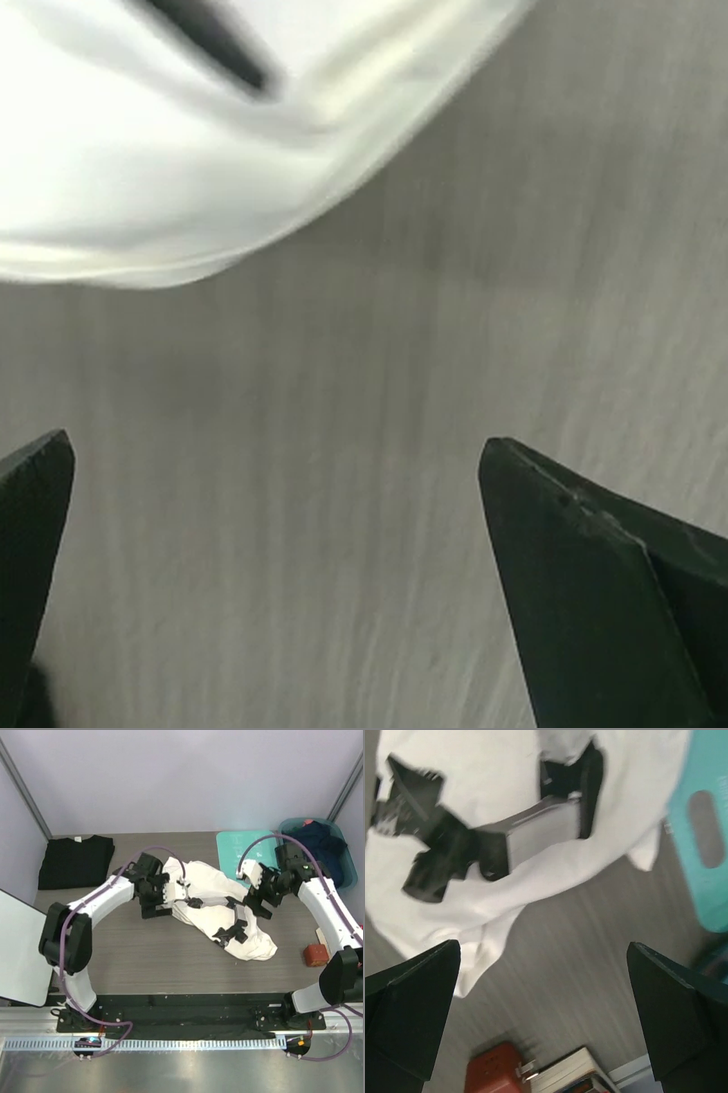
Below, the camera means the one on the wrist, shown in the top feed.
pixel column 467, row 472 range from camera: 233 mm
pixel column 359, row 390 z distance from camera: 229 mm
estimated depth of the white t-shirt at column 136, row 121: 202 mm
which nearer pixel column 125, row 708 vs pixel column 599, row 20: Pixel column 599, row 20
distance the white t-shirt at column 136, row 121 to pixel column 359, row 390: 106 mm
